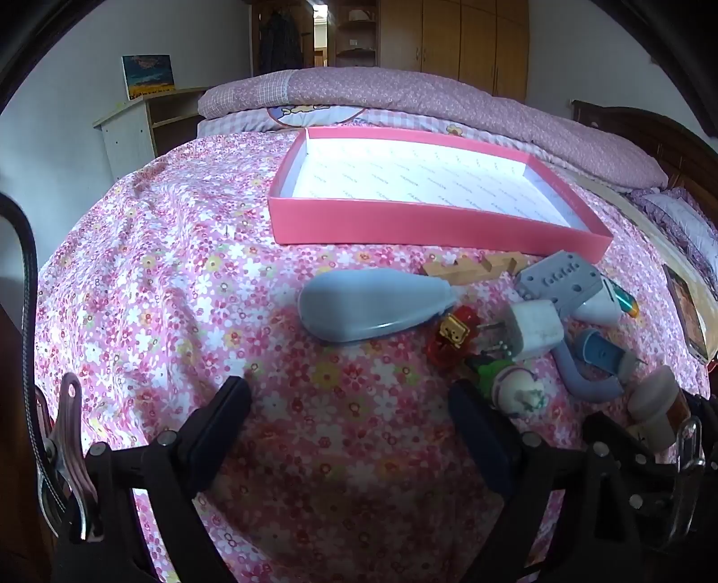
**What's the depth to the surface at (361, 423) (millimeters)? Just the number.**
104

**how far the surface at (213, 215) from the surface at (333, 80)
In millimeters, please. Just the number.**
690

**Between the surface at (162, 321) and the surface at (156, 418), which is at greater depth?**
surface at (162, 321)

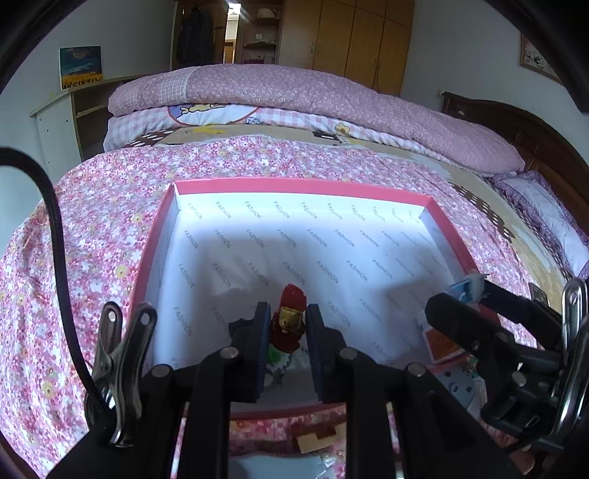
**What's the depth to the surface at (251, 181) (millimeters)? Just the number.**
193

**how far the surface at (204, 299) from the surface at (276, 397)
In millimeters, please. Just the number.**
80

**Between the surface at (237, 301) and the surface at (204, 183), which is at greater depth?**
surface at (204, 183)

